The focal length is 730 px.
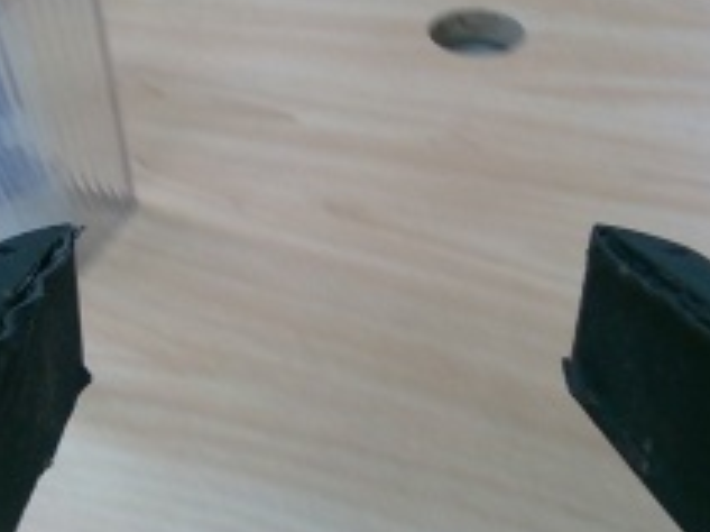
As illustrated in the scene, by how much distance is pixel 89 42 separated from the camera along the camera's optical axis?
242mm

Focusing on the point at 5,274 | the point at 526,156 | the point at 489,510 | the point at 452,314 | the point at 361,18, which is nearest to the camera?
the point at 5,274

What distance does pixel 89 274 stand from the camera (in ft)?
0.883

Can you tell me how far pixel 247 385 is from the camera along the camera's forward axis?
234 millimetres

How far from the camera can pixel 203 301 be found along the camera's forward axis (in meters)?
0.259

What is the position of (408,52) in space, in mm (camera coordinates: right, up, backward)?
(27, 111, -381)

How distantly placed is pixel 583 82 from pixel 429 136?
8.6 cm

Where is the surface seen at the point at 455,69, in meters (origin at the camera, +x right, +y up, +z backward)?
(0.049, 0.098, -0.368)

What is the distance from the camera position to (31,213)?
0.769ft

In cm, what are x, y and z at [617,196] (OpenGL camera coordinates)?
(10.1, 2.7, -29.8)

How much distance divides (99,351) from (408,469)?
0.110 meters

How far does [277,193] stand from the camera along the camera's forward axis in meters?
0.301

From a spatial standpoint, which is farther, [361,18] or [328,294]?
[361,18]

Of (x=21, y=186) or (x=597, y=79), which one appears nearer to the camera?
(x=21, y=186)

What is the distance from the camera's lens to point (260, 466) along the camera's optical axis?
8.49 inches

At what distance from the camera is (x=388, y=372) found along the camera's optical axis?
23.9 cm

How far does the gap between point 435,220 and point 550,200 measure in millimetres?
47

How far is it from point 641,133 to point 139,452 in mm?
245

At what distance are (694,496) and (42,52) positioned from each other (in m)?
0.214

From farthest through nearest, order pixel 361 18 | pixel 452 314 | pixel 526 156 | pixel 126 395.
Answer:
pixel 361 18, pixel 526 156, pixel 452 314, pixel 126 395

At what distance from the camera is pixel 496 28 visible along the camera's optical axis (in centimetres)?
39.7

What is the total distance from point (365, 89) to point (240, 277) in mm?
135

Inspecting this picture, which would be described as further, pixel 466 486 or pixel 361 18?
pixel 361 18
